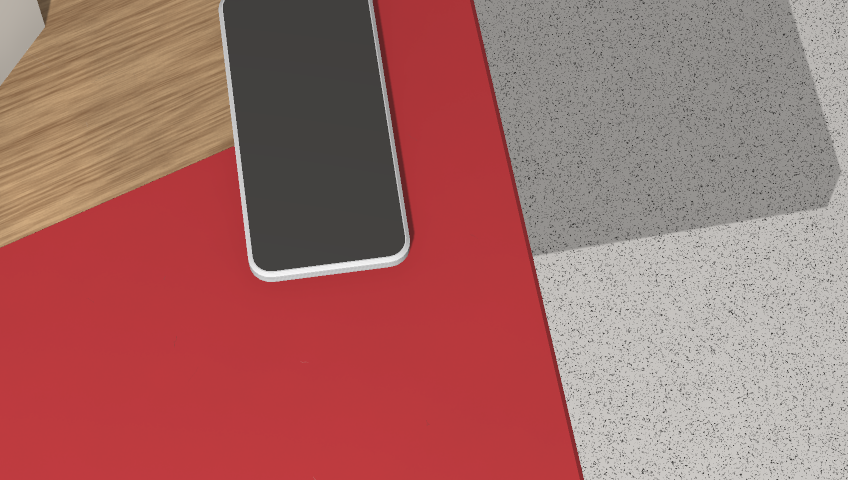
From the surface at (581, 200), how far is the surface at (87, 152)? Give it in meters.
0.981 meters
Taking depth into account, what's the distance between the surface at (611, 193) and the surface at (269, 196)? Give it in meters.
0.987 meters
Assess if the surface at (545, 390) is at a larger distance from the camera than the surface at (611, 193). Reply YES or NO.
NO
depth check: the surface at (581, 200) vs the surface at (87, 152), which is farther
the surface at (581, 200)
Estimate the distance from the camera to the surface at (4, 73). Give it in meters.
0.880 meters
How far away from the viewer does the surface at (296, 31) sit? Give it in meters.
0.886 meters
